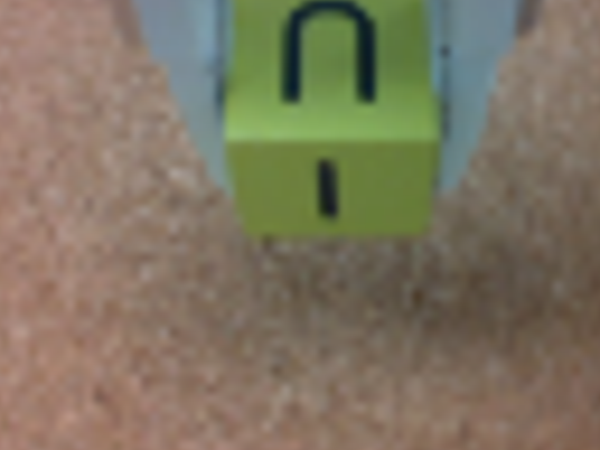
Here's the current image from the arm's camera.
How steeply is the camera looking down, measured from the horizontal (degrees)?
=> 56°
